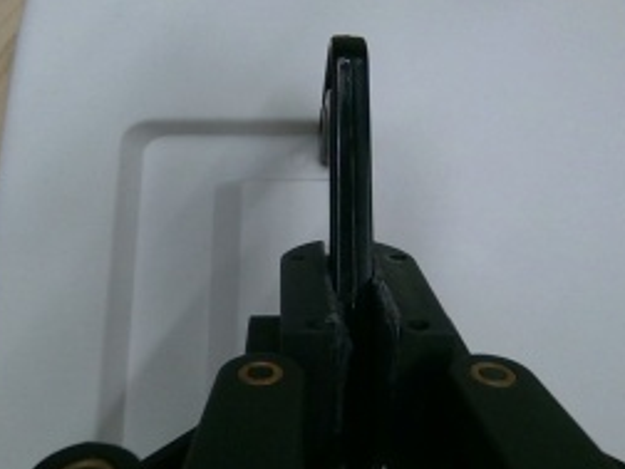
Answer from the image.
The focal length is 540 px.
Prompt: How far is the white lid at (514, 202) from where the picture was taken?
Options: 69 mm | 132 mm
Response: 132 mm

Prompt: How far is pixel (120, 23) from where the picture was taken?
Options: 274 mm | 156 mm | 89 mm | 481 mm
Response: 156 mm

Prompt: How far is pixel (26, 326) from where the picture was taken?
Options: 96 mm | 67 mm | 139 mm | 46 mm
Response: 139 mm

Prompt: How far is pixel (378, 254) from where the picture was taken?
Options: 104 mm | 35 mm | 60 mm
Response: 104 mm

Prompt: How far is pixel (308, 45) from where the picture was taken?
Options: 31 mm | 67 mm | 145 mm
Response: 145 mm

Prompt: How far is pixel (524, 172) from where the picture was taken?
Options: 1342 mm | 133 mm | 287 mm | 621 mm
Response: 133 mm

